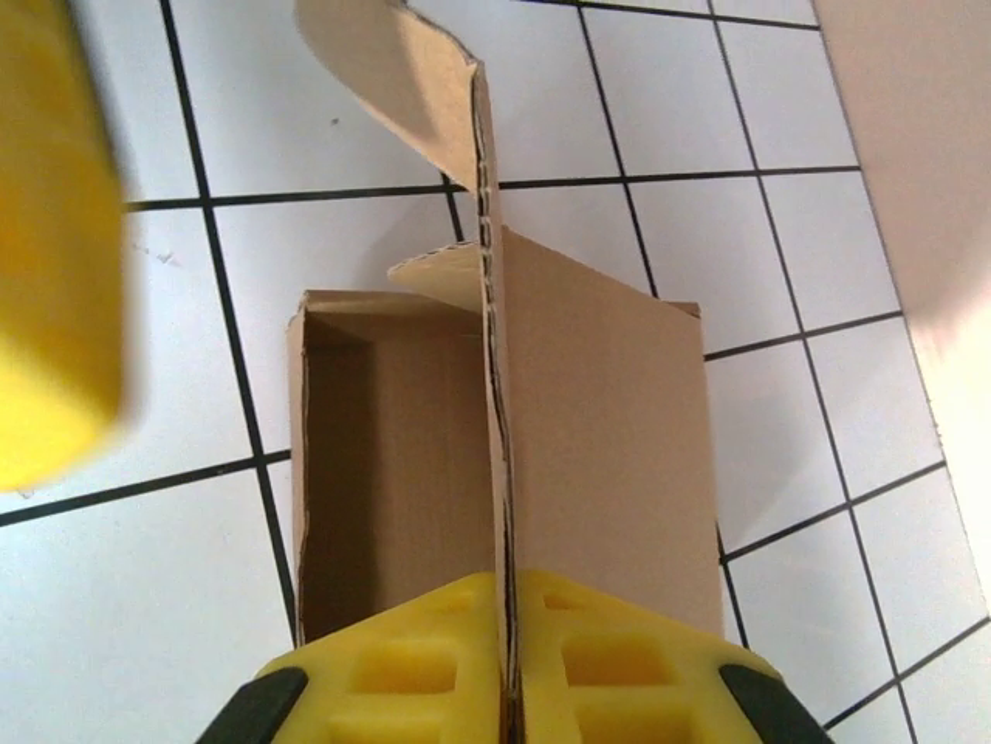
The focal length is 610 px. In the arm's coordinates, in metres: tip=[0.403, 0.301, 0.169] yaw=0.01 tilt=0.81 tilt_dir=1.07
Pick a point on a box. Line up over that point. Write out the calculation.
Box: at (469, 468)
Spot straight below the gripper: (323, 556)
Offset right in the picture ≈ 0.054 m
Offset up in the picture ≈ 0.031 m
Picture right, in the arm's axes = (cos(yaw), sin(yaw)) = (cos(0.01), sin(0.01)) = (1.000, 0.010)
Picture up, in the arm's axes = (-sin(yaw), cos(yaw)) = (-0.010, 1.000)
Move = offset right × picture right + offset up × picture up = 0.054 × (1.000, 0.010) + 0.031 × (-0.010, 1.000) = (0.054, 0.032) m
Goal = tip + move = (0.403, 0.301) + (0.054, 0.032) = (0.457, 0.333) m
Length of the move = √(0.054² + 0.032²) = 0.063 m
Lined up before the move (within 0.02 m)? 0.063 ≥ 0.02, so no
